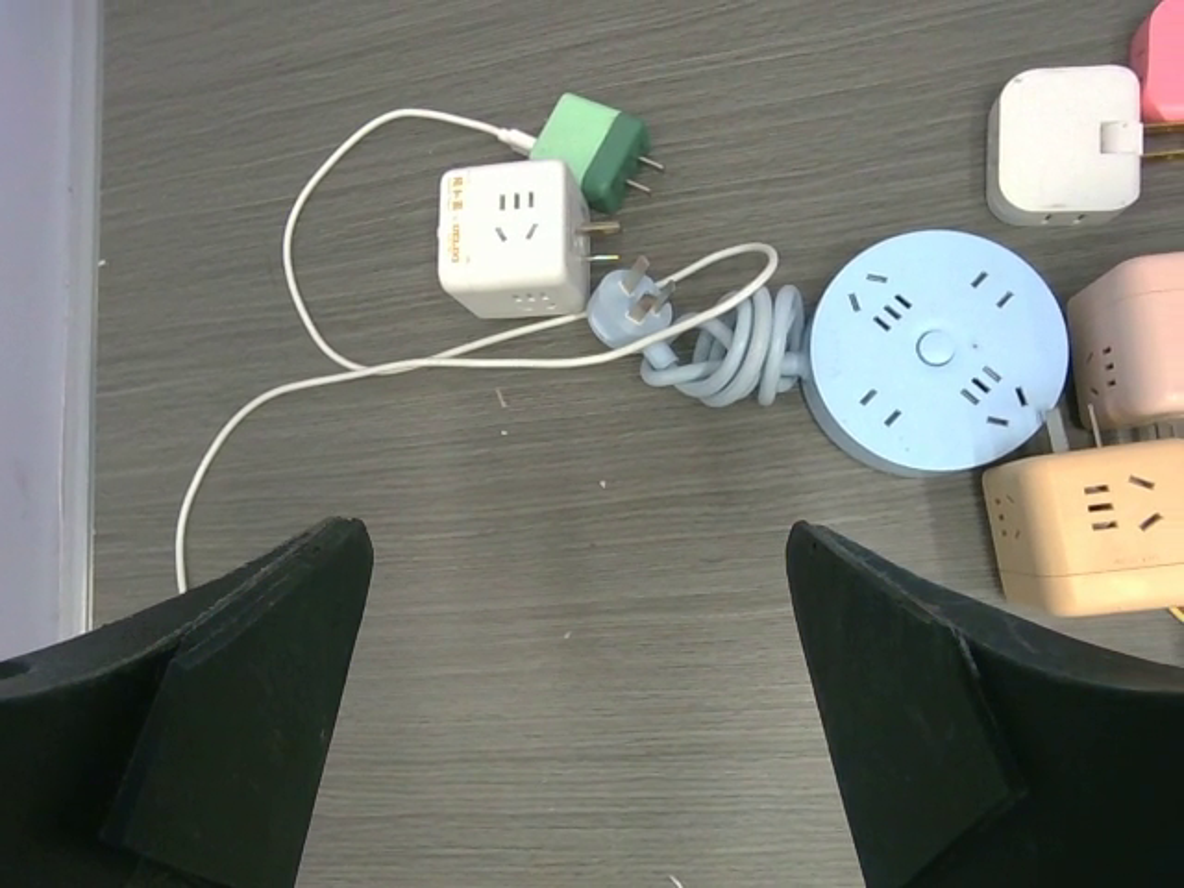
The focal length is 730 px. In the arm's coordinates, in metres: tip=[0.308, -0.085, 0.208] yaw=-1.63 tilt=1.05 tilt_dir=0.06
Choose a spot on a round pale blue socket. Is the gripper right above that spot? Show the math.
Round pale blue socket: at (938, 341)
Going straight down, the gripper lands at: (666, 552)
Error right in the image ≈ 0.114 m
Error up in the image ≈ 0.083 m
Image right, in the arm's axes = (cos(yaw), sin(yaw)) = (cos(-1.63), sin(-1.63)) = (-0.059, -0.998)
Image up, in the arm's axes = (-sin(yaw), cos(yaw)) = (0.998, -0.059)
Move = error right * image right + error up * image up = 0.114 * (-0.059, -0.998) + 0.083 * (0.998, -0.059) = (0.076, -0.119) m
Target = tip + move = (0.308, -0.085) + (0.076, -0.119) = (0.384, -0.204) m
Distance to move = sqrt(0.076^2 + (-0.119)^2) = 0.141 m
Lined up (within 0.02 m)? 0.141 >= 0.02, so no
